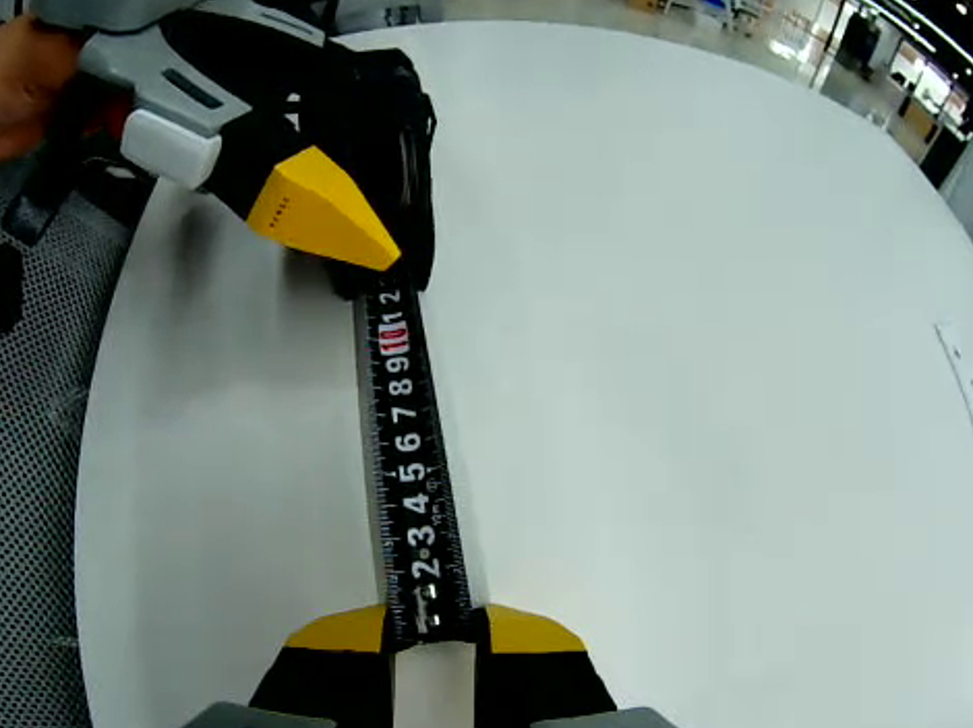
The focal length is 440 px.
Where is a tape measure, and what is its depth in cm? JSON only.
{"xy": [427, 598], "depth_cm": 10.8}
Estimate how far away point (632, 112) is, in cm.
24.9
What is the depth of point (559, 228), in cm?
19.4
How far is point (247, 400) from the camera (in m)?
0.16
